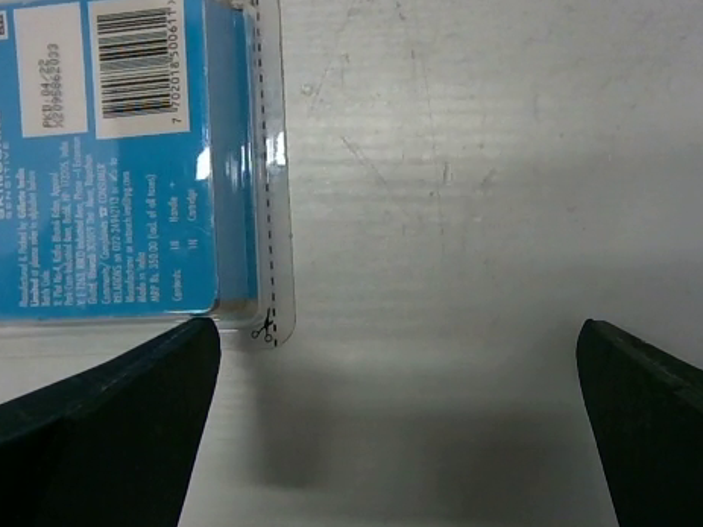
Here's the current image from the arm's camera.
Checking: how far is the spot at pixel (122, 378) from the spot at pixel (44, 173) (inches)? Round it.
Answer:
About 3 inches
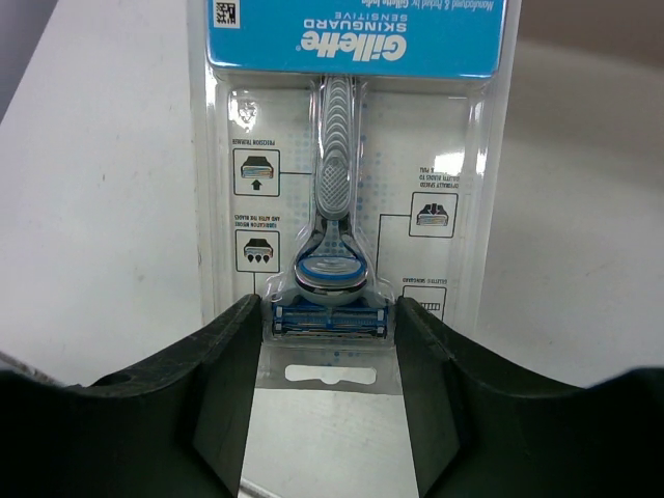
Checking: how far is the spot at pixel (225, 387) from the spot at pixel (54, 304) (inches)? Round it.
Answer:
About 19 inches
